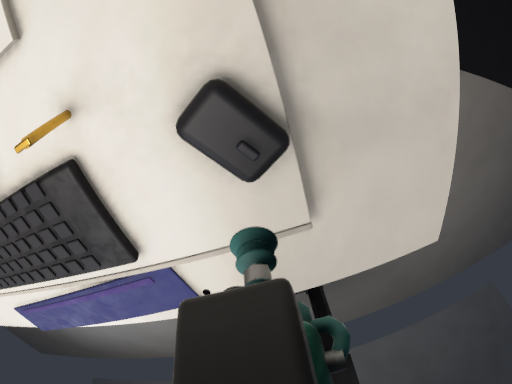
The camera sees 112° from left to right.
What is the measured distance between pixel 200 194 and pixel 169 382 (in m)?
3.836

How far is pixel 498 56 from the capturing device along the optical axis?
65.1 centimetres

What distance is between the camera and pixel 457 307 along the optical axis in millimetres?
2487

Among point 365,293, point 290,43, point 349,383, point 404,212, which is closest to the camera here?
point 290,43

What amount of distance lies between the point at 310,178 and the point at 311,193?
0.026 metres

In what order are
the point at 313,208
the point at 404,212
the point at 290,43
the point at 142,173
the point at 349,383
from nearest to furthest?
the point at 290,43 < the point at 142,173 < the point at 313,208 < the point at 404,212 < the point at 349,383

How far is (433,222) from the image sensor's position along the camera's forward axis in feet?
1.465

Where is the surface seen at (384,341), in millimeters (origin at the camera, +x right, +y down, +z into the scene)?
(1587, 1846, 2583)

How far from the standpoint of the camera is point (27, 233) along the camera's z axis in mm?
303

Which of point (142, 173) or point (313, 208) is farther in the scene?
point (313, 208)

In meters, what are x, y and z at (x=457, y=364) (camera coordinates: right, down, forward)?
(2.368, 2.027, 1.927)

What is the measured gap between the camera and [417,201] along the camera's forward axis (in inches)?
16.06

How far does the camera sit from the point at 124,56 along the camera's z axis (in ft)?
0.724

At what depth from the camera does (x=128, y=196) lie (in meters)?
0.313

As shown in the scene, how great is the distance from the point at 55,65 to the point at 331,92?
33.0 centimetres

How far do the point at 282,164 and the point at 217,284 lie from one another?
0.921 feet

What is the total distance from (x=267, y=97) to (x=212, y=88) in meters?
0.065

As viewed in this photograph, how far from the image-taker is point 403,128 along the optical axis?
1.073ft

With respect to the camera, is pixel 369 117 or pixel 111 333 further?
pixel 111 333

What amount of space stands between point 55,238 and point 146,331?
2.144 metres

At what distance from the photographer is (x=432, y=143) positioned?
0.345m

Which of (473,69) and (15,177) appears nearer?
(15,177)

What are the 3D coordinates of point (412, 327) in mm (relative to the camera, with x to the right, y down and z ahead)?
(1978, 1713, 2574)
